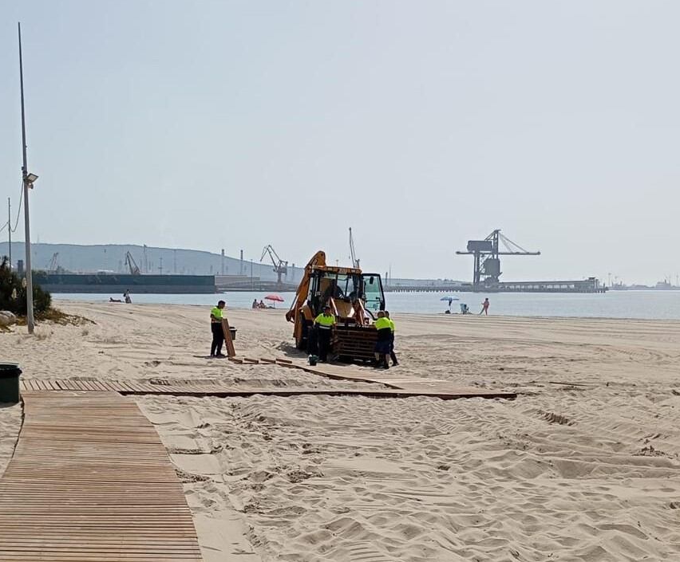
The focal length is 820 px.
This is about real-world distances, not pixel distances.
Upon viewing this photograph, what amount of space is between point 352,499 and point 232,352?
43.8 feet

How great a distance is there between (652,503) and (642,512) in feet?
1.24

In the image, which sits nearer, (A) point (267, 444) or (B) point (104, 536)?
(B) point (104, 536)

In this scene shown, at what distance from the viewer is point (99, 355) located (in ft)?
64.7

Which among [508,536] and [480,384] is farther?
[480,384]

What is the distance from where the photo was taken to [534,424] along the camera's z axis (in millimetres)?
10901

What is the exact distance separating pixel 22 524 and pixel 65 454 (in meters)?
2.35

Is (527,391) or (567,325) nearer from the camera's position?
(527,391)

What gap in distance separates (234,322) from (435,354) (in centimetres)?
2365

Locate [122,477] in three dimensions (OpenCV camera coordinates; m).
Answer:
(-1.86, 1.69, 6.96)

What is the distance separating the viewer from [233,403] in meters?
12.4

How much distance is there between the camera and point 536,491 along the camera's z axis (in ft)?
24.5

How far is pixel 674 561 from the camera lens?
5677 millimetres

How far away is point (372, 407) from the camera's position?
40.1 feet

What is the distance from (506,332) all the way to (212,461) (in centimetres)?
3415

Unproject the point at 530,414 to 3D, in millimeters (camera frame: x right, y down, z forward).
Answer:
(2707, 1914, 11913)

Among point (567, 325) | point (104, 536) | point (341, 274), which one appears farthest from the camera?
point (567, 325)

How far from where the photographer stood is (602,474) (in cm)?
825

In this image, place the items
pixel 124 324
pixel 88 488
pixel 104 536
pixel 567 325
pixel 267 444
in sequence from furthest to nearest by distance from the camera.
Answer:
1. pixel 567 325
2. pixel 124 324
3. pixel 267 444
4. pixel 88 488
5. pixel 104 536

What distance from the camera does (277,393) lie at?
1331cm

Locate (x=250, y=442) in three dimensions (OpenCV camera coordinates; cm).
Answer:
(-103, 184, 934)

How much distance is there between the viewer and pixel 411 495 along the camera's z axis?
23.5 feet

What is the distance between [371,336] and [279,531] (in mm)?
13368
